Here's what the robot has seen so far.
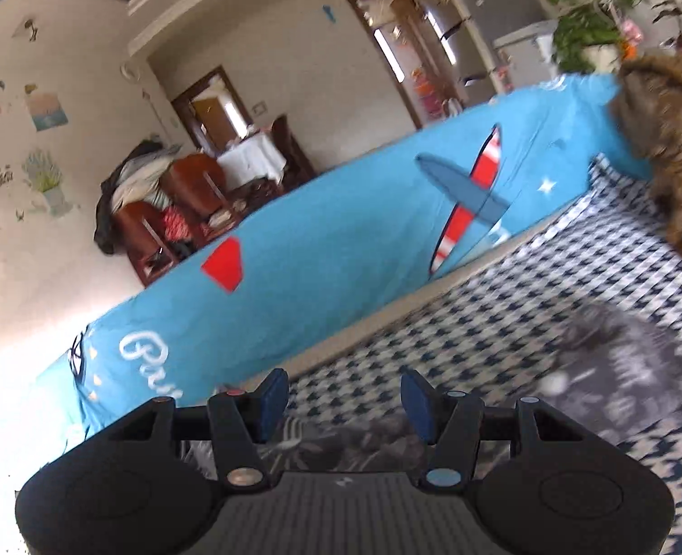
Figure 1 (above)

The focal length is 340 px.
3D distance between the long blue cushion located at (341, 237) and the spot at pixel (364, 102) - 149.0 inches
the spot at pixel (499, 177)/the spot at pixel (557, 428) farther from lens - the spot at pixel (499, 177)
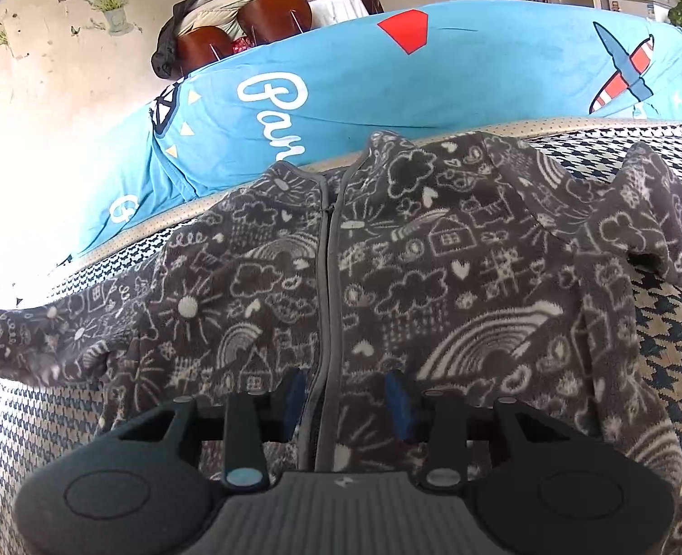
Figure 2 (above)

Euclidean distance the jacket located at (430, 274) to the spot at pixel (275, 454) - 5.3 inches
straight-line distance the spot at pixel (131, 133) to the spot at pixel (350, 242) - 15.6 inches
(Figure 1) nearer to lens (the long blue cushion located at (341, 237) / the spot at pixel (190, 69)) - the long blue cushion located at (341, 237)
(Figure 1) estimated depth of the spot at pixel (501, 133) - 14.6 inches
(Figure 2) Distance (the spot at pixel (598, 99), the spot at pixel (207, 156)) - 20.5 inches
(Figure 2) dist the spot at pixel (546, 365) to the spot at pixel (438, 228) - 4.7 inches
